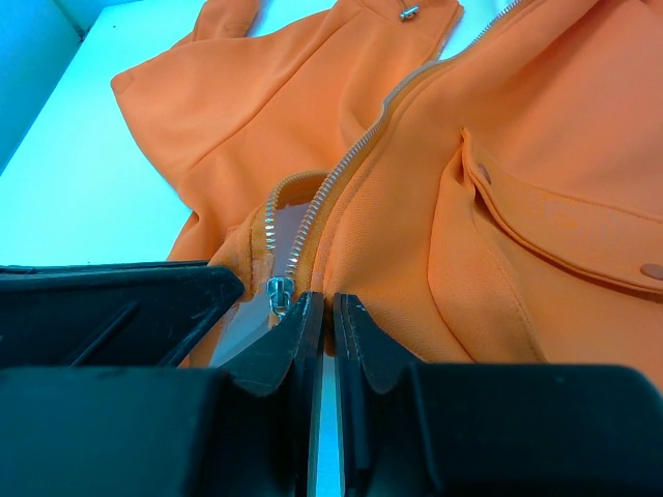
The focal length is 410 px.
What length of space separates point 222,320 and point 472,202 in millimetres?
177

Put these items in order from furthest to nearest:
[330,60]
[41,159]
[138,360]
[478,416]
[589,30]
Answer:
[41,159] → [330,60] → [589,30] → [138,360] → [478,416]

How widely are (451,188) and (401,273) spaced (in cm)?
7.9

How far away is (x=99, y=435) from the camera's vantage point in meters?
0.030

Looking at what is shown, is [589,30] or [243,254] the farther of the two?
[589,30]

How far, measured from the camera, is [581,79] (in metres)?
0.308

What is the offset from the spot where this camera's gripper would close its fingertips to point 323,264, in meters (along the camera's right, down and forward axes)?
(-0.002, -0.014, 0.002)

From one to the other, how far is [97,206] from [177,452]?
0.500 m

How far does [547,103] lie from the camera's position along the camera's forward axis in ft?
1.000

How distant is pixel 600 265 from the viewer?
0.259m

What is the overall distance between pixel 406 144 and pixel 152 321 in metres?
0.149

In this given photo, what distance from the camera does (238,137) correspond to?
0.423 metres

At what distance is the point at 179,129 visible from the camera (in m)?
0.447

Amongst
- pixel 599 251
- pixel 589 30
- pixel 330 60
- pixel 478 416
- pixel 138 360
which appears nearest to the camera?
pixel 478 416

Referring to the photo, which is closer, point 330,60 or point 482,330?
point 482,330

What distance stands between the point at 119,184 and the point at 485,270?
414mm

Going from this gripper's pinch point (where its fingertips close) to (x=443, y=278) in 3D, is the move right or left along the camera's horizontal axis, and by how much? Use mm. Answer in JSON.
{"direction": "right", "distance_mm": 62}

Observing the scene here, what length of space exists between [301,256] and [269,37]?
1.499ft

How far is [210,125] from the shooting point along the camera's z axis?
17.28 inches

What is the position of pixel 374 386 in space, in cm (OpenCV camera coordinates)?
(0.7, 2.1, 6.2)

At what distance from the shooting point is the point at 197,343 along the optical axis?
0.142m

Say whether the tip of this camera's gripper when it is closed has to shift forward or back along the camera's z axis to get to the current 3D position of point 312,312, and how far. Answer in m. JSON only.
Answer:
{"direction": "back", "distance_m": 0.030}

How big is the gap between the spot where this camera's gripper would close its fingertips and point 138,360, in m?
0.066

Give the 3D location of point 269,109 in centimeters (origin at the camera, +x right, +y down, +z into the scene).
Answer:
(-6.2, -14.9, 44.0)

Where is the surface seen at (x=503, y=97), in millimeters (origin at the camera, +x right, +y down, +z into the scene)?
(127, -107, 292)

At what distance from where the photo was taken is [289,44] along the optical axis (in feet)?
1.616

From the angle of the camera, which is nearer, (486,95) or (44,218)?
(486,95)
